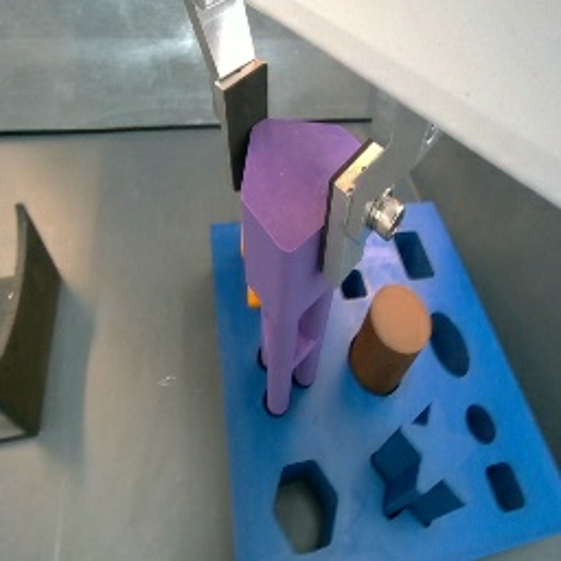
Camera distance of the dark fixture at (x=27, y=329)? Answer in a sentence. In this image, the depth of the dark fixture at (x=27, y=329) is roughly 26.5 cm.
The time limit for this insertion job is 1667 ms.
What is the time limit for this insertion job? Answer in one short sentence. The time limit is 1667 ms.
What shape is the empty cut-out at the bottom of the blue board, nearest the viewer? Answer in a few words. A hexagon
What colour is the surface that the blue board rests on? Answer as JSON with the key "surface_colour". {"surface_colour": "grey"}
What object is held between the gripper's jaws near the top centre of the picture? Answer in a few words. A purple block with peg-like legs
